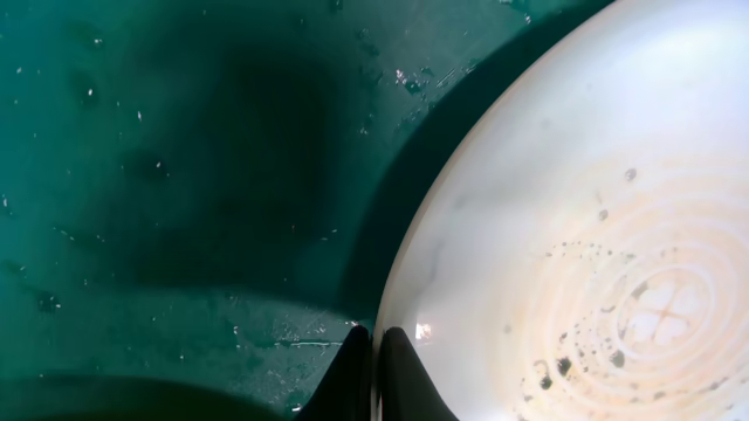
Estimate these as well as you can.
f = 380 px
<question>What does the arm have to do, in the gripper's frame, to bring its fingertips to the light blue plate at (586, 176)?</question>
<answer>2.4in to the right, 1.3in up and 1.2in forward in the hand's frame.</answer>
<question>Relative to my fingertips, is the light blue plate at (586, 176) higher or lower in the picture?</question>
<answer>In the picture, the light blue plate at (586, 176) appears higher than the fingertips.</answer>
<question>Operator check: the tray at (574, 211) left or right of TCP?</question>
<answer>right</answer>
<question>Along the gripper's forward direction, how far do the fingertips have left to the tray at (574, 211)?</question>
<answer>1.1in more.</answer>
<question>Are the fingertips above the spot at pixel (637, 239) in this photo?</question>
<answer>No.</answer>
